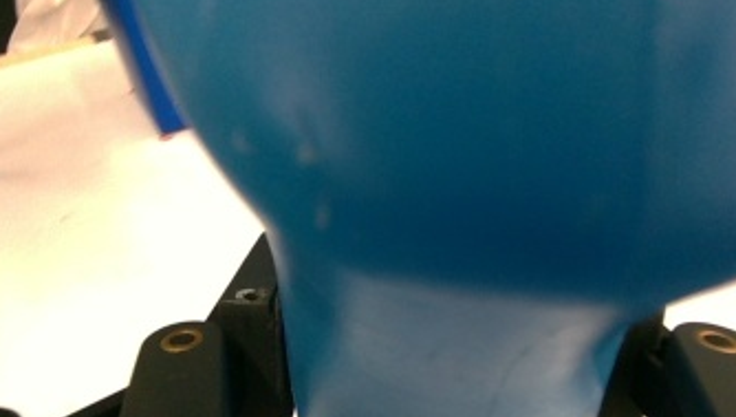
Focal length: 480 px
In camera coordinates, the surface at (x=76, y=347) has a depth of 25 centimeters.
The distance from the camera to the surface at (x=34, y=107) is 44 centimeters.
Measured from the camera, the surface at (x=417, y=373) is 6 centimeters away.
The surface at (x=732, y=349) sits 7 centimeters from the camera.
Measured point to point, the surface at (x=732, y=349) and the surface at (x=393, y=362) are 5 centimeters apart.
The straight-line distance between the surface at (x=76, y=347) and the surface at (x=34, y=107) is 29 centimeters.
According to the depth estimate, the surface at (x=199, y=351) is 7 centimeters from the camera.
